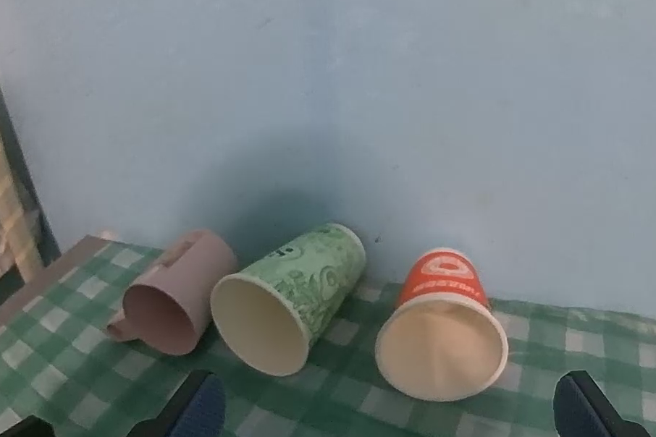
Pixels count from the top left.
Query: A mislabeled point sits on the green cup @ (x=254, y=314) although it was supposed to mark the orange paper cup @ (x=443, y=347). Is the mistake an offset to the left or right?
Result: left
Query: After releasing the green cup @ (x=254, y=314), which way in the camera image should the wrist move to get to the orange paper cup @ (x=443, y=347), right or left?
Result: right
